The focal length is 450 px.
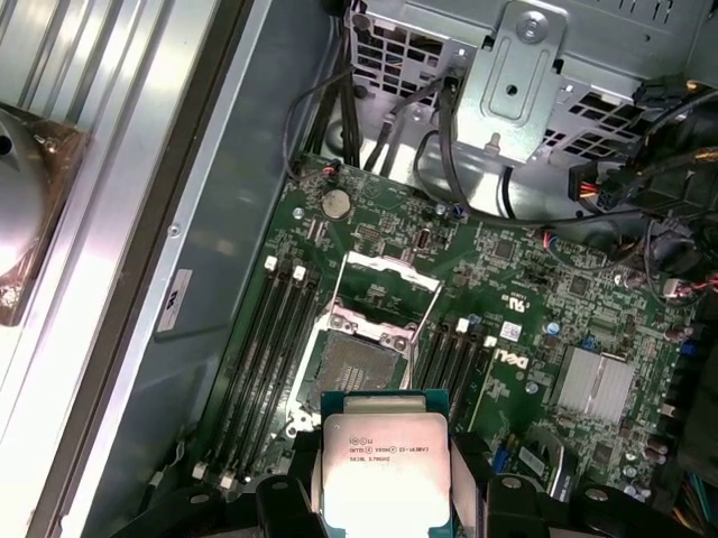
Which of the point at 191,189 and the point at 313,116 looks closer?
the point at 191,189

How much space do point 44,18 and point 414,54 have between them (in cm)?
30.5

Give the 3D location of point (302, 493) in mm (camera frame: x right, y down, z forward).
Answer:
(-13, 49, 98)

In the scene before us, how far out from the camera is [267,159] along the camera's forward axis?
0.871 ft

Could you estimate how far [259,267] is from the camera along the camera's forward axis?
31.2cm

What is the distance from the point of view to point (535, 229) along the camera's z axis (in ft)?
1.030

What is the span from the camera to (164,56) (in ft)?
1.138

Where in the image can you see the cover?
[389,261]

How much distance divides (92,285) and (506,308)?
0.313 meters

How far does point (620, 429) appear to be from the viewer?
12.00 inches

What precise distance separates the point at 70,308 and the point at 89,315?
1.6 centimetres

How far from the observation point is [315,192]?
31.7cm

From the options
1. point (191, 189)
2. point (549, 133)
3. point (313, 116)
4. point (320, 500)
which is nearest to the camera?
point (320, 500)

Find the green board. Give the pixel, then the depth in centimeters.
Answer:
[539,304], 31.2 centimeters

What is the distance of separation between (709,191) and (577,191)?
67mm

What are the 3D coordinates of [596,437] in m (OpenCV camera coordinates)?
(0.166, 0.114, 0.307)

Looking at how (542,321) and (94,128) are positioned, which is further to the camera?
(94,128)

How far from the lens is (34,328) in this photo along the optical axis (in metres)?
0.340

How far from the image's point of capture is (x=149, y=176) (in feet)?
1.125
